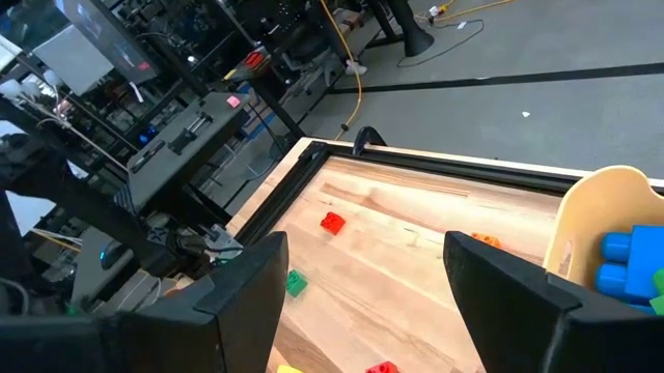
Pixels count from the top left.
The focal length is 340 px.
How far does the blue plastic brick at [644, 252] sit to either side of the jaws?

right 23.0 cm

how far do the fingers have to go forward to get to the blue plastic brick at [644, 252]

13.2 cm

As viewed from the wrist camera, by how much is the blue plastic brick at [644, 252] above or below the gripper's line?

down 8.5 cm

